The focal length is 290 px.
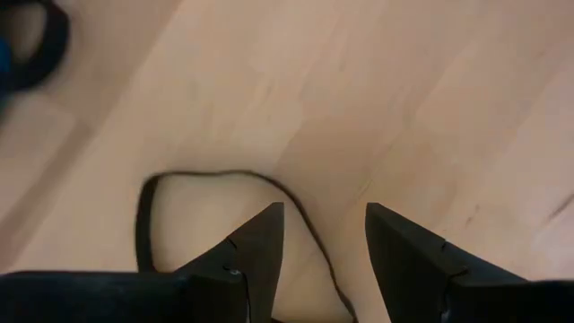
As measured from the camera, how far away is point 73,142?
0.16m

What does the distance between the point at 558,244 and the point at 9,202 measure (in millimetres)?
309

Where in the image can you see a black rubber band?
[158, 215]

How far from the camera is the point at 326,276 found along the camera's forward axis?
0.16 meters

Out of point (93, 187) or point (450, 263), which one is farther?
point (93, 187)

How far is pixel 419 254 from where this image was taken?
0.07 m

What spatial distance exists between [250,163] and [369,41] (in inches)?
3.59

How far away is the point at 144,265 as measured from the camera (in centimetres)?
16.4

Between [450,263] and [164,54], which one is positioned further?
[164,54]

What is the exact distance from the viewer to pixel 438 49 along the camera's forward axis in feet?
0.51

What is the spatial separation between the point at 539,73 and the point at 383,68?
0.08m

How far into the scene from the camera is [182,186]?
0.526 feet

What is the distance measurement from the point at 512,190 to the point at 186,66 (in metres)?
0.19

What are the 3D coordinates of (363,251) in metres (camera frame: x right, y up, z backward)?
(0.042, -0.049, -0.163)

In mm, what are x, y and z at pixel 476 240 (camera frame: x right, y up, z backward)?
(105, -43, -162)

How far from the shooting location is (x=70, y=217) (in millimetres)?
162

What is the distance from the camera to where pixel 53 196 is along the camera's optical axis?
6.35 inches
